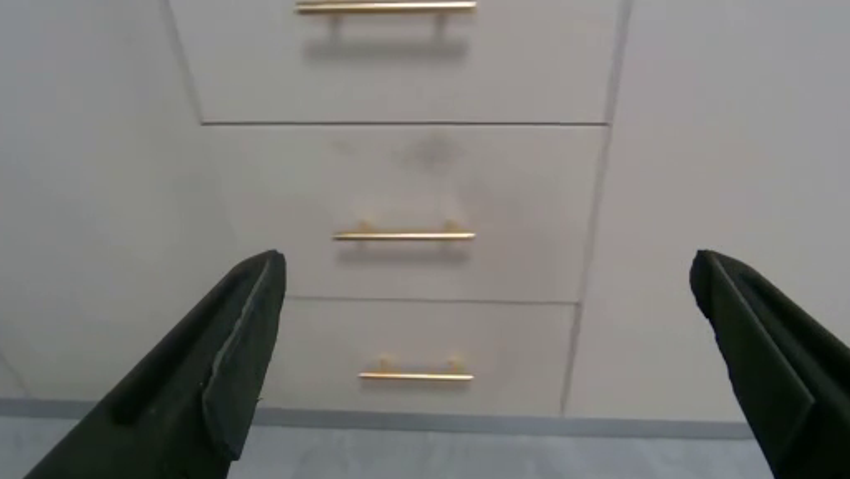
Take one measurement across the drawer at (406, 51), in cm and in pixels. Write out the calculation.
Actual size ~ 39.6 cm
Edges: (184, 51), (613, 51)
Size in the image = 613 - 184 = 429 px
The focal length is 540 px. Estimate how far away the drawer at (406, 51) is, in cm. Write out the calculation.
Distance = focal length * actual size / size in the image = 540 * 39.6 / 429 = 49.8 cm
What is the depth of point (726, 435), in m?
0.813
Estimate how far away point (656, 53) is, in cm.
48.5
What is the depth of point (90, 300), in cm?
72.3
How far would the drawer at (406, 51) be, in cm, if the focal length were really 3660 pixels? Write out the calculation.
Distance = focal length * actual size / size in the image = 3660 * 39.6 / 429 = 337.8 cm
